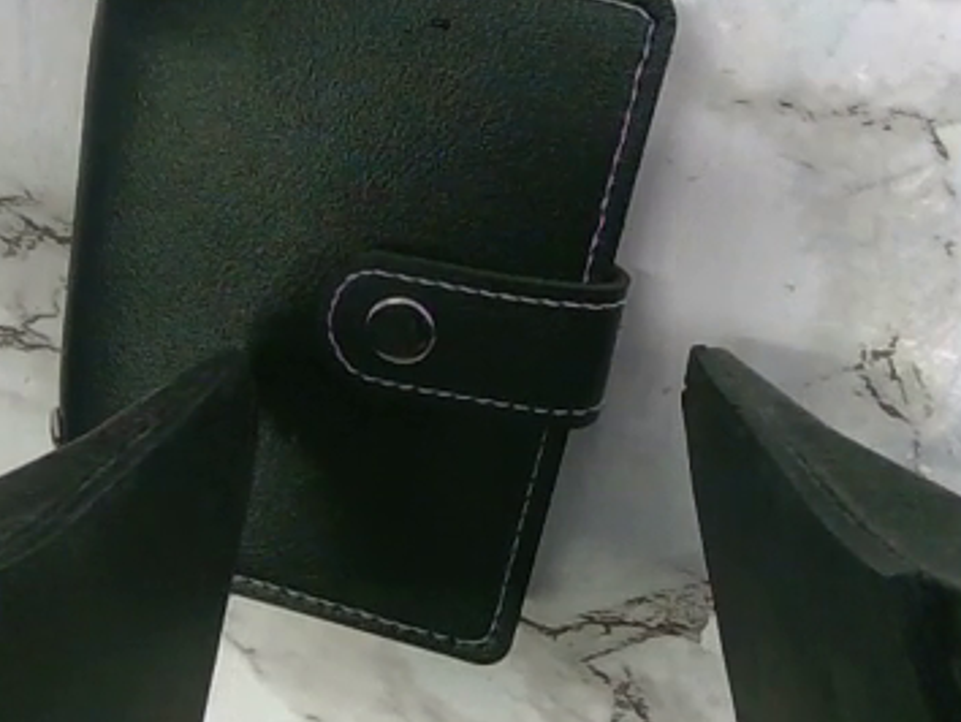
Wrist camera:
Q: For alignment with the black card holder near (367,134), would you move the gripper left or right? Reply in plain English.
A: Left!
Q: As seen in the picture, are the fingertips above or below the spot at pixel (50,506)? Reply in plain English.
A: The fingertips appear above the spot at pixel (50,506) in the picture.
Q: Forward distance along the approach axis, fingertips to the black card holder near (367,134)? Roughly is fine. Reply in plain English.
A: 2cm more.
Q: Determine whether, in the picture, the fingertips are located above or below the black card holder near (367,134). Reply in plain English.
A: In the picture, the fingertips are below the black card holder near (367,134).
